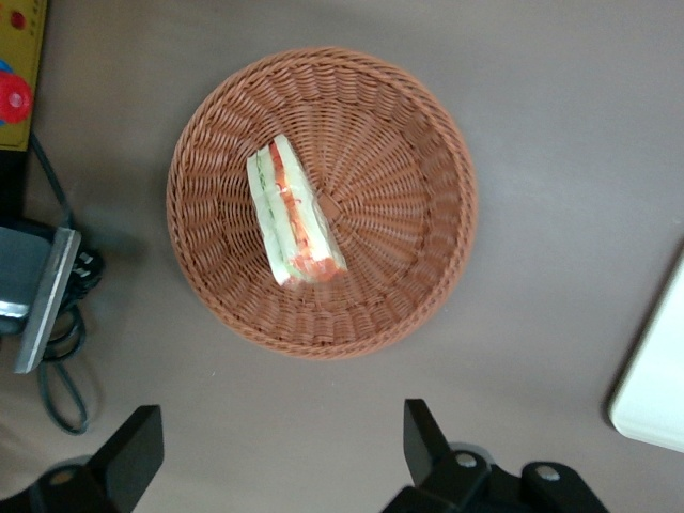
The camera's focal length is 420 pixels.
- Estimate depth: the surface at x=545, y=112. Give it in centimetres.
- 42.3 cm.
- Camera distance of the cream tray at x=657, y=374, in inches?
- 19.1 in.
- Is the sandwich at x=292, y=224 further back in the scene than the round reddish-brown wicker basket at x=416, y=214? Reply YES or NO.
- NO.
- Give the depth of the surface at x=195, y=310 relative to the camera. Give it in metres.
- 0.468 m.
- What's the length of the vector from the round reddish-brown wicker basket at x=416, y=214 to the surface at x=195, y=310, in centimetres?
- 26.8 cm.
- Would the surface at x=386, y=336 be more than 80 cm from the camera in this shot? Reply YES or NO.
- NO.
